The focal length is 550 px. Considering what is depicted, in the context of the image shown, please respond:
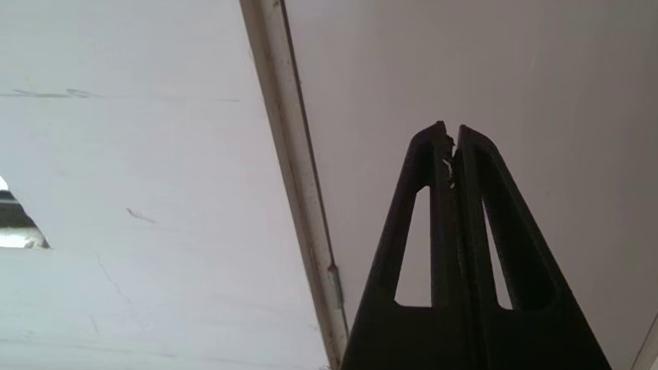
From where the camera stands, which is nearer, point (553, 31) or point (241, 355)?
point (553, 31)

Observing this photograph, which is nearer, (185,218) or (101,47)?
(101,47)

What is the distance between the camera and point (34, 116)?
712 mm

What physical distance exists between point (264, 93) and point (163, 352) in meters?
0.673

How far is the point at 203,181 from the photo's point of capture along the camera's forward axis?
0.730 meters

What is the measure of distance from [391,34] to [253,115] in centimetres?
18.4

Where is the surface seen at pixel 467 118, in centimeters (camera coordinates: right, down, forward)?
(16.0, -7.6, 61.1)

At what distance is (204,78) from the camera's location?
0.616 m

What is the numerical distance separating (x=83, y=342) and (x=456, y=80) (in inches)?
35.67

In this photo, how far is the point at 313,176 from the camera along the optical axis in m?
0.731

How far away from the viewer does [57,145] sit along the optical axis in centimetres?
74.0

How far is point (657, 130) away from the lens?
0.570 m

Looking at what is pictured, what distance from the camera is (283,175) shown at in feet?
2.304

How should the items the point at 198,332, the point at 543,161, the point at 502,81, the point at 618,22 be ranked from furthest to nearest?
the point at 198,332 > the point at 543,161 > the point at 502,81 > the point at 618,22

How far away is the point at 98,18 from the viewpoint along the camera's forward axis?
1.942 feet

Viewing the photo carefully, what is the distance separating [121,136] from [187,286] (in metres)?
0.306

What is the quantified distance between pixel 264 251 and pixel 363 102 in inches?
11.42

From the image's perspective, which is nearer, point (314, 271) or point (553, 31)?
point (553, 31)

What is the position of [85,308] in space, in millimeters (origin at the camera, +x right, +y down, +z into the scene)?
(-415, 213, 1025)

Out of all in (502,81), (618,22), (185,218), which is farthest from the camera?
(185,218)

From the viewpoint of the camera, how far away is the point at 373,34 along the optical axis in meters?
0.567

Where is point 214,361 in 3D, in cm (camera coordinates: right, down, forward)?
(-20.8, 33.0, 107.9)

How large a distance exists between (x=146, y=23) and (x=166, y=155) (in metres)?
0.181
